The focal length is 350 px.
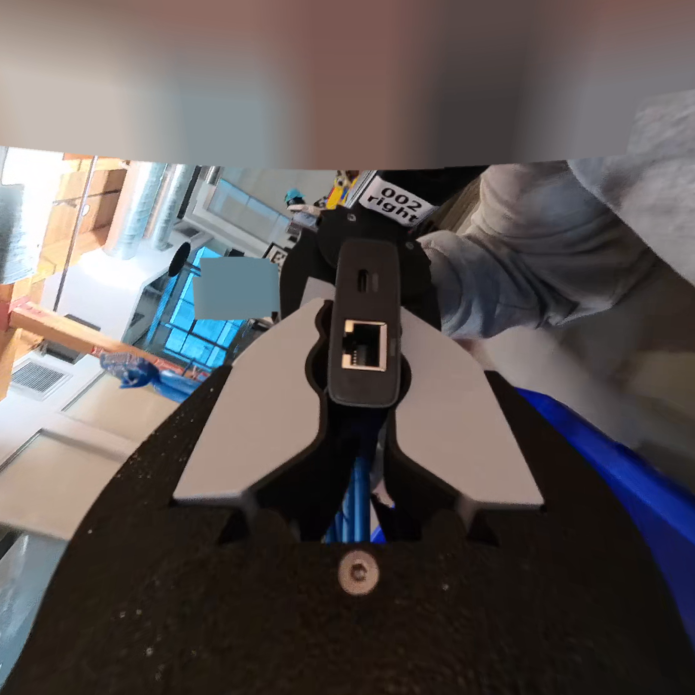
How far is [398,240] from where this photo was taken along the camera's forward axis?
0.684ft

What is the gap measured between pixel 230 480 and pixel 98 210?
608.1cm

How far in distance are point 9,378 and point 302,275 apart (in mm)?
5075

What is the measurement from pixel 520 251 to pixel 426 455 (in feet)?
0.881

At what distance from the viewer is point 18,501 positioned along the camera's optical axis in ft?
11.069

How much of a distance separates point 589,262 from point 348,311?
0.271 meters

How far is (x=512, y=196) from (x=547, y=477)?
24.6 cm

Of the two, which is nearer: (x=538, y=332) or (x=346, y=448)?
(x=346, y=448)

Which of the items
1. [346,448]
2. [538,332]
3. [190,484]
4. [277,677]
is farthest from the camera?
[538,332]

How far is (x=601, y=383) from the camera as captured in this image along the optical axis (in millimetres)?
296

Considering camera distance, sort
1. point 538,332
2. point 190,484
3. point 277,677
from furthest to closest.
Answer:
point 538,332
point 190,484
point 277,677

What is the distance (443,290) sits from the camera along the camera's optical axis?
10.41 inches

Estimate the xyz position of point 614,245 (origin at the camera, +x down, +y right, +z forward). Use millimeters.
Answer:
(-81, 211, 262)

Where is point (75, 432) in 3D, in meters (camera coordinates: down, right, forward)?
(0.943, -3.074, 4.074)

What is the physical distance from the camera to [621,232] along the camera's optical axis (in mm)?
255

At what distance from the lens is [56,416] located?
4.083 metres

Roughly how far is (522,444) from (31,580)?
173.98 inches

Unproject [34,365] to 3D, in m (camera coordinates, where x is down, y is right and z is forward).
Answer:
(0.196, -3.832, 4.380)

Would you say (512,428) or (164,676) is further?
(512,428)

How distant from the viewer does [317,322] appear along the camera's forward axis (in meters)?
0.113

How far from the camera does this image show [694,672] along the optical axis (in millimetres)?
45

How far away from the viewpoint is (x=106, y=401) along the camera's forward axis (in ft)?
15.068
